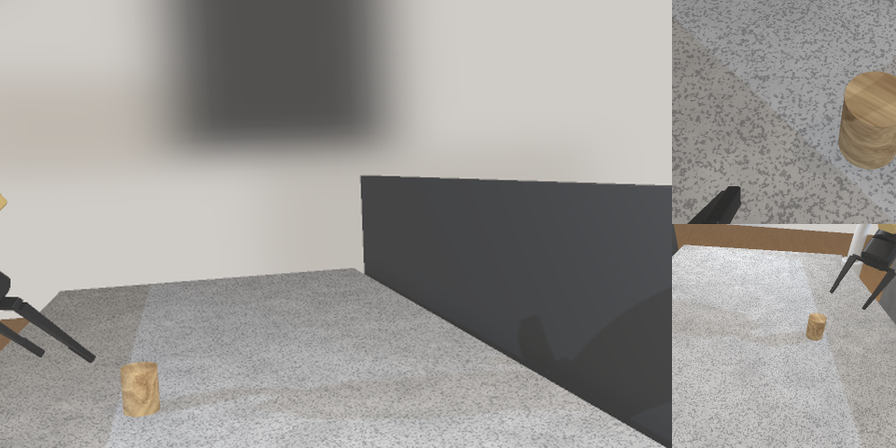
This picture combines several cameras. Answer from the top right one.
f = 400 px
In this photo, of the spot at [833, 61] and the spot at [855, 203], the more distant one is the spot at [833, 61].
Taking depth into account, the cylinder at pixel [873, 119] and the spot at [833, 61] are 0.105 m apart.
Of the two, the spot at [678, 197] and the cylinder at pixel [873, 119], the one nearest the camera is the cylinder at pixel [873, 119].
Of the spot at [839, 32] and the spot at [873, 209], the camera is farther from the spot at [839, 32].
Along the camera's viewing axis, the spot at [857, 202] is 0.244 m out.
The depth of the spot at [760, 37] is 0.331 m.
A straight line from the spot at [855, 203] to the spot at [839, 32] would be 0.153 m long.
